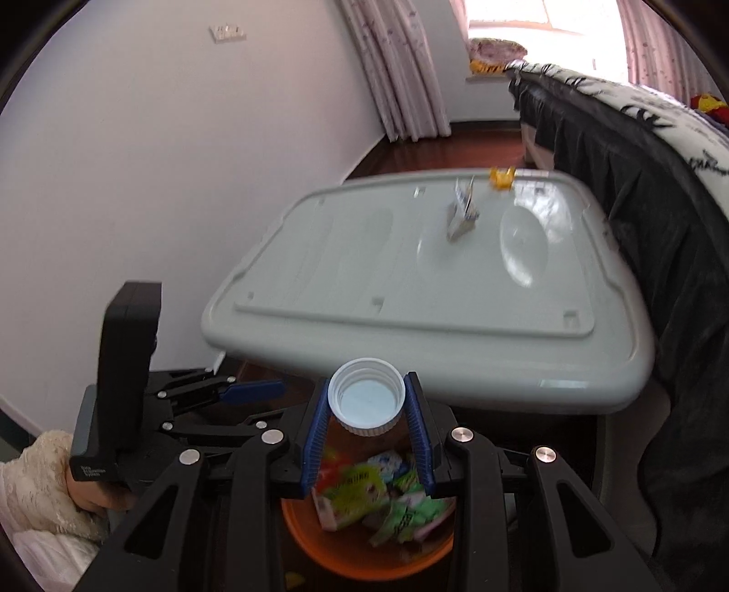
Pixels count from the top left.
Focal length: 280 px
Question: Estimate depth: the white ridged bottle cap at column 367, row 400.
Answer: 4.8 inches

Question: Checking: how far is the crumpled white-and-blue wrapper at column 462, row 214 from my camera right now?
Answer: 14.1 inches

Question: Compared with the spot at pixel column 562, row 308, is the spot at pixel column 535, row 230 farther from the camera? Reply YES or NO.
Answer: YES

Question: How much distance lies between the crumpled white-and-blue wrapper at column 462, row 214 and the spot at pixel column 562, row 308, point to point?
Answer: 7.4 inches

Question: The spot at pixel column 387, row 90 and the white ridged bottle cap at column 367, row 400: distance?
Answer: 87.7 inches

